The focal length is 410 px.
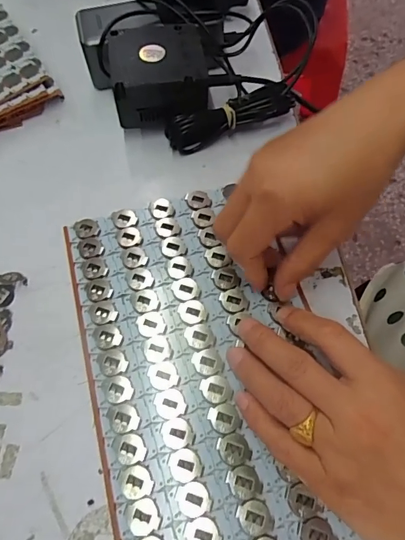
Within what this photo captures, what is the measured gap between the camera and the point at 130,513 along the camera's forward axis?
9.20 inches

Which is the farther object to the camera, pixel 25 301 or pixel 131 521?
pixel 25 301

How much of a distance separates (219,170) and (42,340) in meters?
0.194

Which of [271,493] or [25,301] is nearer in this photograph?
[271,493]

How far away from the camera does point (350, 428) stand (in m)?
0.212

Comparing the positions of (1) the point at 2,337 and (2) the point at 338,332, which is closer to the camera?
(2) the point at 338,332

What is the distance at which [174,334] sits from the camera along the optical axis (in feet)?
0.930

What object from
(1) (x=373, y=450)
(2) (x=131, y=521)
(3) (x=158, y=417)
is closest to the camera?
(1) (x=373, y=450)

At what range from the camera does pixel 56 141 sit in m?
0.368

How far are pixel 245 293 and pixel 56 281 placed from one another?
0.139 metres

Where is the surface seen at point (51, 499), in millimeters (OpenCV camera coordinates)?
(-89, 134, 245)

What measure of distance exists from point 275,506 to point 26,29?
495 mm

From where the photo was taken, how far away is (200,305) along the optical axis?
0.947ft

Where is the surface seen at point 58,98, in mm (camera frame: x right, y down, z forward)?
(-135, -162, 385)

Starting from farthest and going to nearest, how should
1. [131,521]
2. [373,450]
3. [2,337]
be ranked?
[2,337] → [131,521] → [373,450]

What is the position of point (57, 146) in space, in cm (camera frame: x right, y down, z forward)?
(-12.9, -11.1, 36.5)

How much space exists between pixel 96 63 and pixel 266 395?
0.317m

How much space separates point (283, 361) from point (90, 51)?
30.9 centimetres

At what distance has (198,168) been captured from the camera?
0.352 metres

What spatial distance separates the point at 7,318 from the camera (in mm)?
293

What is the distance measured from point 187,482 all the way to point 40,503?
0.087 metres

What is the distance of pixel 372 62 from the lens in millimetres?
1468

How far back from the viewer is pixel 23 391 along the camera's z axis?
27.3 centimetres
